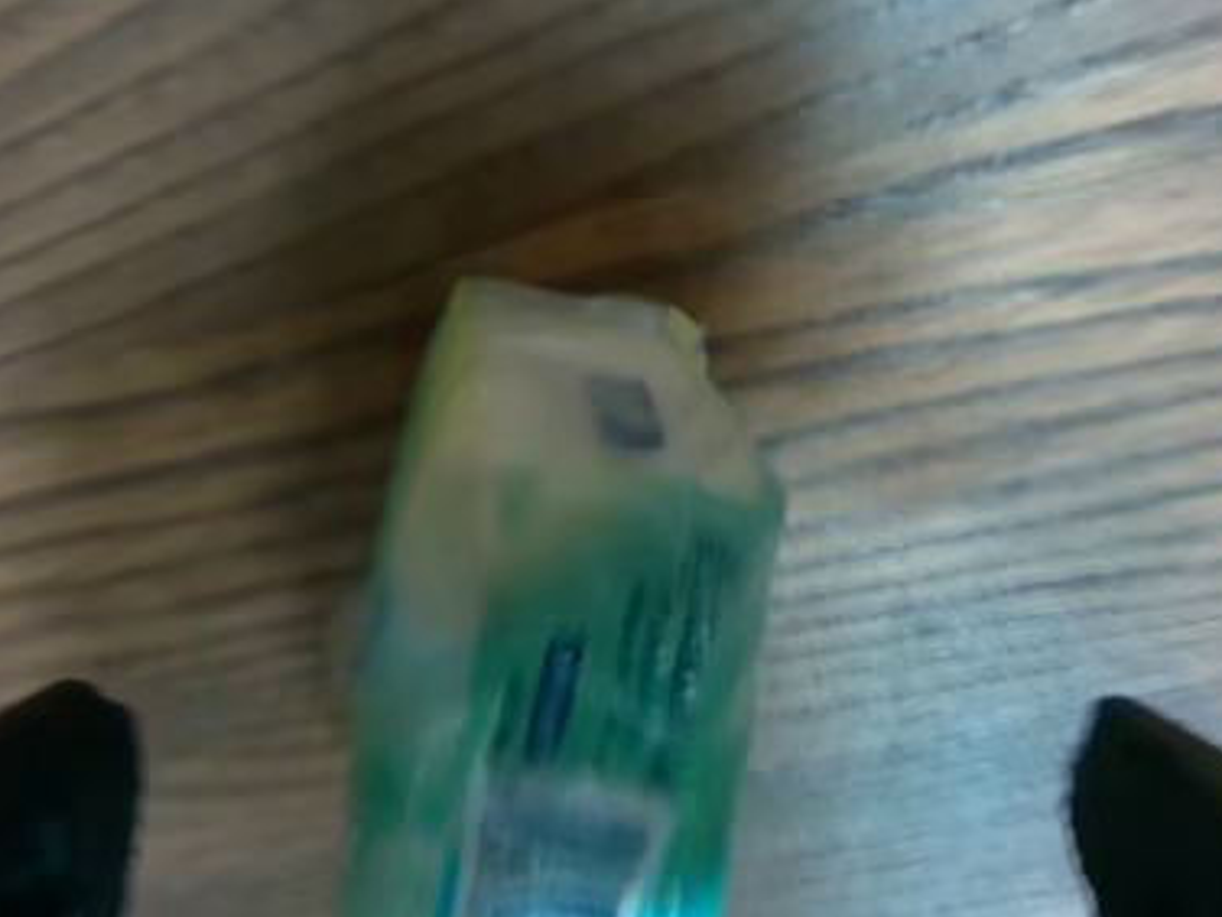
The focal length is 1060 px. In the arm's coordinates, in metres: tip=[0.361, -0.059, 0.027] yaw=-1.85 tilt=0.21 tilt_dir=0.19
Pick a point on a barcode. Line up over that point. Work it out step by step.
Barcode: at (567, 837)
Where the gripper would land: (584, 743)
Offset right in the image ≈ 0.001 m
Offset up in the image ≈ 0.005 m (as if seen from straight overhead; perspective puts the point's pixel below the landing spot)
Image right, in the arm's axes = (cos(yaw), sin(yaw)) = (cos(-1.85), sin(-1.85)) = (-0.276, -0.961)
Image up, in the arm's axes = (-sin(yaw), cos(yaw)) = (0.961, -0.276)
Move = offset right · image right + offset up · image up = 0.001 · (-0.276, -0.961) + 0.005 · (0.961, -0.276) = (0.005, -0.002) m
Goal = tip + move = (0.361, -0.059) + (0.005, -0.002) = (0.366, -0.061) m
Distance to move = √(0.005² + (-0.002)²) = 0.005 m
Already lined up (within 0.02 m)? 0.005 < 0.02, so yes
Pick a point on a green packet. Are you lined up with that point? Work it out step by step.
Green packet: at (586, 508)
Where the gripper would land: (584, 743)
Offset right in the image ≈ 0.001 m
Offset up in the image ≈ 0.027 m
Image right, in the arm's axes = (cos(yaw), sin(yaw)) = (cos(-1.85), sin(-1.85)) = (-0.276, -0.961)
Image up, in the arm's axes = (-sin(yaw), cos(yaw)) = (0.961, -0.276)
Move = offset right · image right + offset up · image up = 0.001 · (-0.276, -0.961) + 0.027 · (0.961, -0.276) = (0.026, -0.008) m
Goal = tip + move = (0.361, -0.059) + (0.026, -0.008) = (0.387, -0.067) m
Distance to move = √(0.026² + (-0.008)²) = 0.027 m
Lined up (within 0.02 m)? 0.027 ≥ 0.02, so no
